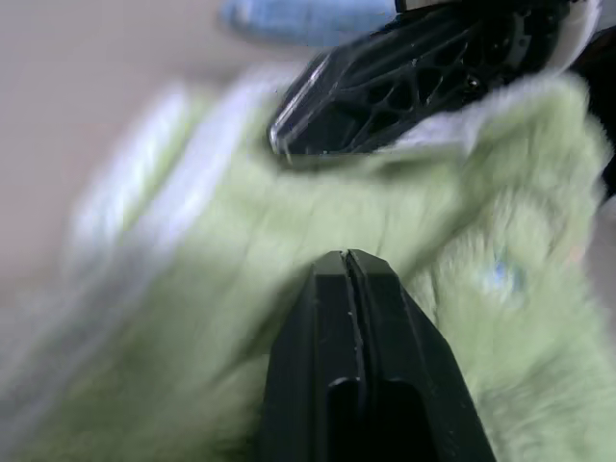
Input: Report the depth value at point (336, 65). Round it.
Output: The camera is 11 cm from point (336, 65).
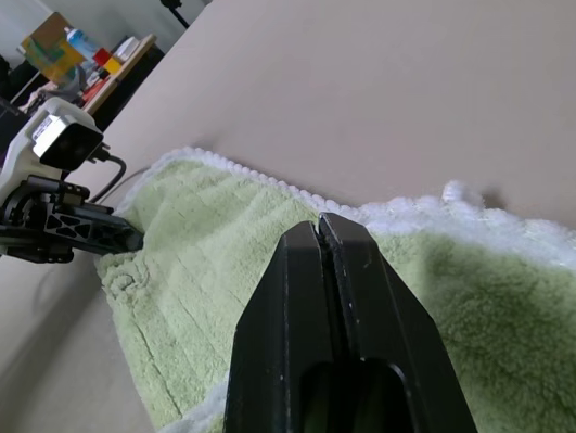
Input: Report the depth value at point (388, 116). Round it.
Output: The camera is 20 cm from point (388, 116).
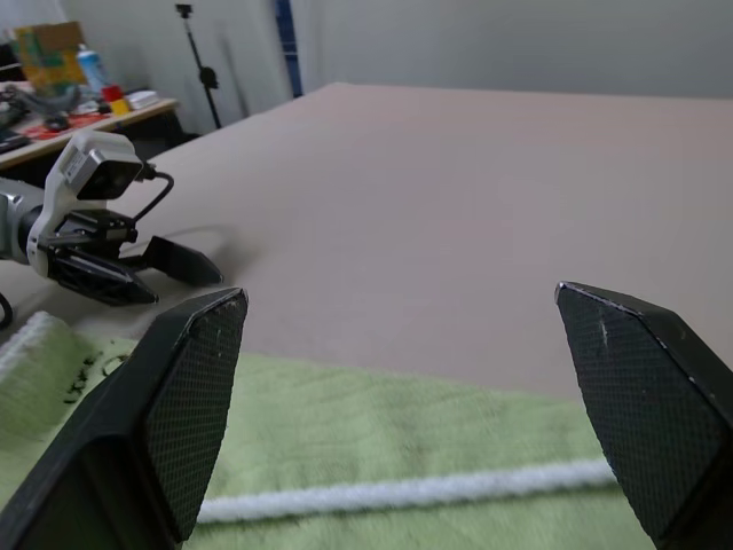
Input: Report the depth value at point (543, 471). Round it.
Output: The camera is 18 cm from point (543, 471).
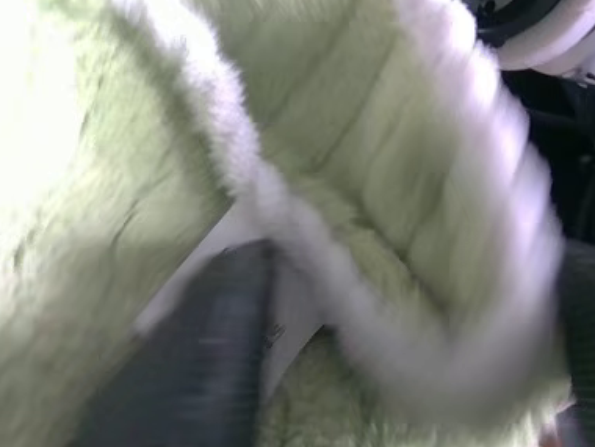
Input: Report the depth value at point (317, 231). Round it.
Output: The camera is 9 cm from point (317, 231).
